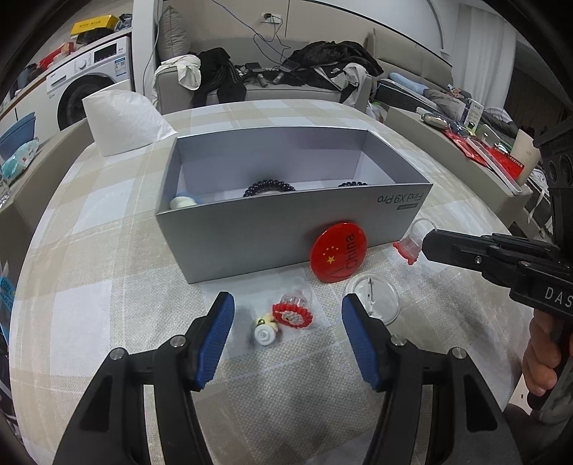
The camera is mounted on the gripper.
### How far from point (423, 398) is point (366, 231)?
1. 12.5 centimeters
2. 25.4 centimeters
1.

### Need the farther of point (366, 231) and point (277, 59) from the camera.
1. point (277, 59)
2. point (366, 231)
1.

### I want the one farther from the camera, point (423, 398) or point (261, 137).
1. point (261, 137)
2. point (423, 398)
1.

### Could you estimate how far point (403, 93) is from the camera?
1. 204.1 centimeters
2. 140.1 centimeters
2.

